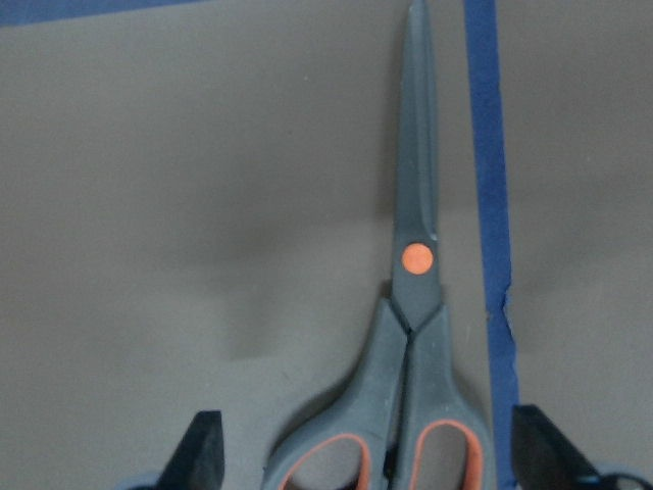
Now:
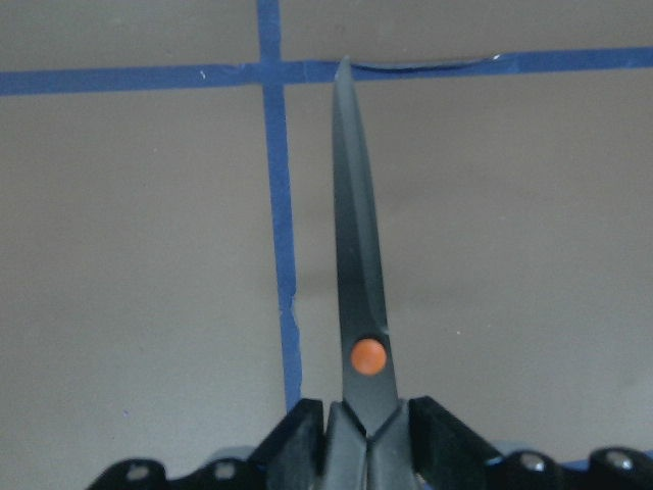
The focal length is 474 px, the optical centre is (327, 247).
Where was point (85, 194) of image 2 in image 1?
[206, 152]
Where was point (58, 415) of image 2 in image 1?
hidden
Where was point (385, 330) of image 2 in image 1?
moved
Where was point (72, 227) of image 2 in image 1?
[190, 200]
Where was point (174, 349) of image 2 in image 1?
[332, 375]
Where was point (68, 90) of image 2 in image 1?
[183, 0]
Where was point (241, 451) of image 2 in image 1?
out of view
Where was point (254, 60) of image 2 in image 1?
out of view
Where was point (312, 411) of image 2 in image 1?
on the gripper
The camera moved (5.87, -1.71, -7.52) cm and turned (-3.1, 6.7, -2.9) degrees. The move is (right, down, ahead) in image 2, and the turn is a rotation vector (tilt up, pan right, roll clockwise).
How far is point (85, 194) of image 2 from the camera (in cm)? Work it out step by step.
In image 1: (206, 152)
Lens distortion: small
With the camera's turn undone = (206, 152) rotated by (3.1, -6.7, 2.9) degrees = (149, 113)
Parallax in y = 113 − 194 = -81 px
Pixels from centre = 113 − 247 = -134 px
Depth = (focal length × move down − pixels from centre × move ahead) / parallax = (474 × (-1.71) − (-134) × (-7.52)) / (-81) = (-810.54 − 1007.68) / (-81) = -1818.22 / (-81) = 22.4 cm
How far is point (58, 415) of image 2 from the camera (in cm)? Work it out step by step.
In image 1: hidden, so can't triangulate
Depth by eye ≈ 24.7 cm
